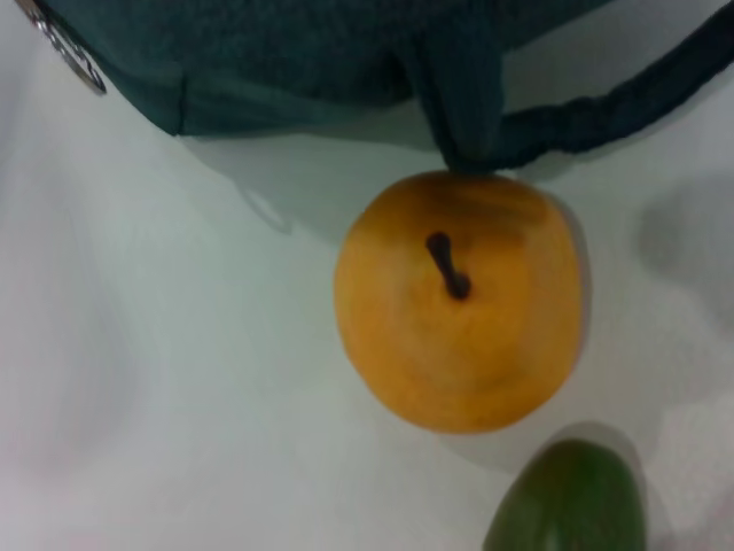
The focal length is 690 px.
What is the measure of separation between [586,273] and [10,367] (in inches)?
8.11

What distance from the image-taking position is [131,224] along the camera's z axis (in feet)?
0.838

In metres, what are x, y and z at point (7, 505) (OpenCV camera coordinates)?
(-0.130, 0.080, 0.247)

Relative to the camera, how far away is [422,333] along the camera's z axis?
0.174m

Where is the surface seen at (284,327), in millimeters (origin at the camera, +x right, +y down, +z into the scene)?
(-31, 17, 238)

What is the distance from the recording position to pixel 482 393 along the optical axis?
178 mm

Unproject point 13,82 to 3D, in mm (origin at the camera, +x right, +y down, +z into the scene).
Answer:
(-143, -77, 277)

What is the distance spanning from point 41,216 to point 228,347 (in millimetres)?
91

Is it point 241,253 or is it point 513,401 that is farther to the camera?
point 241,253

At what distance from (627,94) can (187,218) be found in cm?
15.3

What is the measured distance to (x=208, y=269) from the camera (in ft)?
0.811

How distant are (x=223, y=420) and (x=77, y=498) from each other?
2.31 inches

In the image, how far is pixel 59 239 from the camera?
10.25 inches

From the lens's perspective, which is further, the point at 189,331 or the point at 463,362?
the point at 189,331

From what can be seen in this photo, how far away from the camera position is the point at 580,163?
0.754 feet

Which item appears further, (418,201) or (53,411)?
(53,411)

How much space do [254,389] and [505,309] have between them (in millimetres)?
103

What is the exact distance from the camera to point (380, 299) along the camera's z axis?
18.0 cm

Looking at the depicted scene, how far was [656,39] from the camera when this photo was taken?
0.735 ft

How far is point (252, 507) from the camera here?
23.1 centimetres

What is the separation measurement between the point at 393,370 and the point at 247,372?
7.6 centimetres
